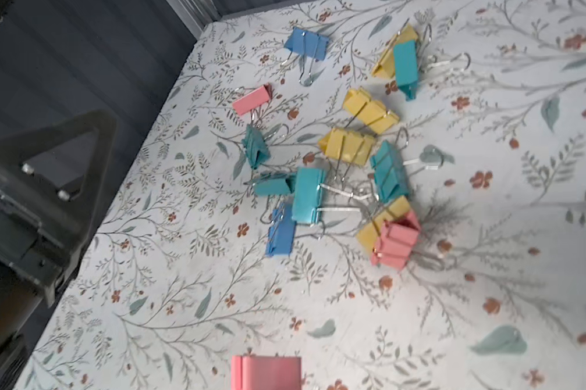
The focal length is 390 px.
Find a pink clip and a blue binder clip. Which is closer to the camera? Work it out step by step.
Pink clip: at (246, 103), depth ≈ 52.0 cm
Blue binder clip: at (281, 232), depth ≈ 40.3 cm
Comparison: 40.3 < 52.0
Closer to the camera: blue binder clip
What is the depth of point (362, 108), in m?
0.382
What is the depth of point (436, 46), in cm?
40.3
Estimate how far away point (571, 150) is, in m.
0.294
